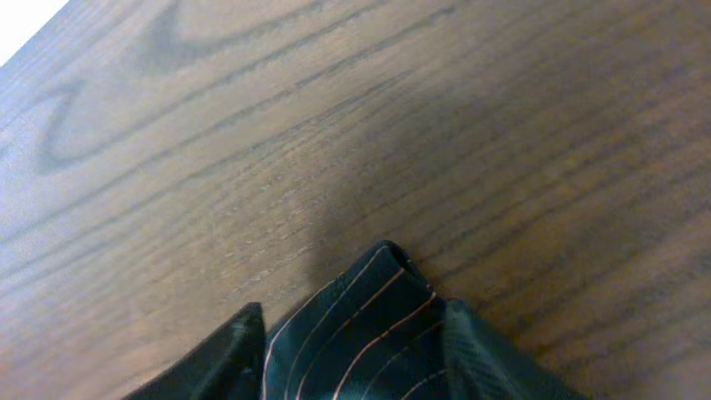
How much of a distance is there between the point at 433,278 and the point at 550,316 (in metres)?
0.030

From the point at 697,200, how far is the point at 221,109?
15.4cm

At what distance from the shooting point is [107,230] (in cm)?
17.0

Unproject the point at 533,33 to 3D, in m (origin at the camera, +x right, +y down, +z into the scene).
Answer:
(0.052, -0.047, 0.102)

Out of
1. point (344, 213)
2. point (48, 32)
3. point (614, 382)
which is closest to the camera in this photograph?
point (614, 382)

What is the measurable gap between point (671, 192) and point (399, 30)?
0.290 feet

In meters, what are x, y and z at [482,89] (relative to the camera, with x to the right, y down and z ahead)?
(0.038, -0.032, 0.105)

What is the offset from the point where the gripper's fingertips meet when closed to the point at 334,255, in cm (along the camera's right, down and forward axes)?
(-0.5, -1.6, 2.3)

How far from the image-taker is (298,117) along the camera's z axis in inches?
5.19

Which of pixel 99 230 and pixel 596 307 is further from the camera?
pixel 99 230

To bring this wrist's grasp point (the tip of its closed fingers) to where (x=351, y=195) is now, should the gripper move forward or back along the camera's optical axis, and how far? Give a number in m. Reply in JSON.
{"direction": "forward", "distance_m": 0.023}

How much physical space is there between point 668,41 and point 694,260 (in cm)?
5.3

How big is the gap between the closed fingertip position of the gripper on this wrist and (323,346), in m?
0.011

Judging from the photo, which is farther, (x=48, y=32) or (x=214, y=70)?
(x=48, y=32)

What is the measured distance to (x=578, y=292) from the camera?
0.291ft

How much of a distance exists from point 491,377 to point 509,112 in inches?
2.75

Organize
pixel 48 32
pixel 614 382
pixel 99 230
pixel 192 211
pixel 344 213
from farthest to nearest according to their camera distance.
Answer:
pixel 48 32, pixel 99 230, pixel 192 211, pixel 344 213, pixel 614 382

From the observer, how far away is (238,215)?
137mm

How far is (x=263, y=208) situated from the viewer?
0.133 metres

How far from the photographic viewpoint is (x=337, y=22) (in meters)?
0.131

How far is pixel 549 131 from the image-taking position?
9.6cm

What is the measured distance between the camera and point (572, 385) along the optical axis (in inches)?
3.39

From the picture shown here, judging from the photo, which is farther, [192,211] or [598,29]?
[192,211]

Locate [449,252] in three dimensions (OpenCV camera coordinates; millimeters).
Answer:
(28, 16, 103)

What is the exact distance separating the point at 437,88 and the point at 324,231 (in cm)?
5.8

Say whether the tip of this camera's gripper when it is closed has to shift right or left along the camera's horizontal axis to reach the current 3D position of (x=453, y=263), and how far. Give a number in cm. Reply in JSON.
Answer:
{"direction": "right", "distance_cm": 2.9}

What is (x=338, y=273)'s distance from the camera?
0.116 meters
